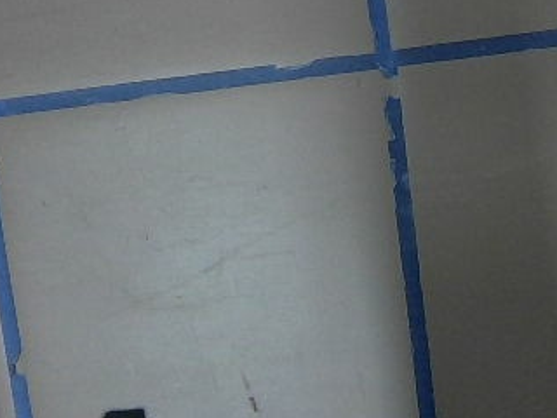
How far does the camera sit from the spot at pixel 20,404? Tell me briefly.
About 51 centimeters from the camera.
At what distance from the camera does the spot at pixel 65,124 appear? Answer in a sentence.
That's 48 centimeters.
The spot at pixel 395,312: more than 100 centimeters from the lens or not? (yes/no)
No
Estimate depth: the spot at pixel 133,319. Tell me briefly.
Close to 50 centimeters.
